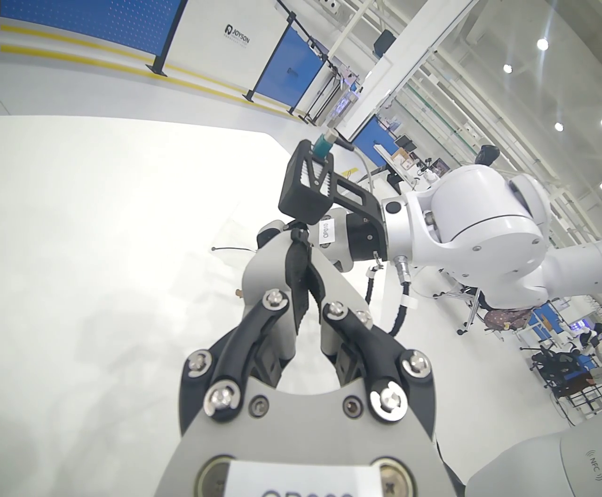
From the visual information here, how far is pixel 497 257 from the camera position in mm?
181

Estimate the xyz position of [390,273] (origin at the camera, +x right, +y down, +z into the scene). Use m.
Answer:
(0.853, 0.257, 2.286)

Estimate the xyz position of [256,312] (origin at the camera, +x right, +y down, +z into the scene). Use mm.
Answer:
(-18, 23, 82)

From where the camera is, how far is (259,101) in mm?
3264

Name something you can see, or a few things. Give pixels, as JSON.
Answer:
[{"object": "strand", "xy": [232, 248]}]

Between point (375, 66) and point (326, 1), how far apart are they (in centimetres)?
139.7

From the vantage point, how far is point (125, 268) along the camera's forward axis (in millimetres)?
226

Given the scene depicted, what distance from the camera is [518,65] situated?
3.49 metres

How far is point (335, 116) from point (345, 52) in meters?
1.21

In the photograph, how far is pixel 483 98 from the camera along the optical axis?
13.946 feet

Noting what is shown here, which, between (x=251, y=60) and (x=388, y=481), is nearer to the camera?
(x=388, y=481)

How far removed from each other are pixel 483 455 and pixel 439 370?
0.59 meters

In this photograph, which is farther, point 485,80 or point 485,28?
point 485,80

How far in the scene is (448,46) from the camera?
4078 mm

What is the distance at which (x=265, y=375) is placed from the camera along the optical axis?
7.9cm

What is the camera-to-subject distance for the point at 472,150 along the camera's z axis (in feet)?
15.91

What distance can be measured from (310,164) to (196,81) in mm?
2961

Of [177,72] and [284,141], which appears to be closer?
[177,72]
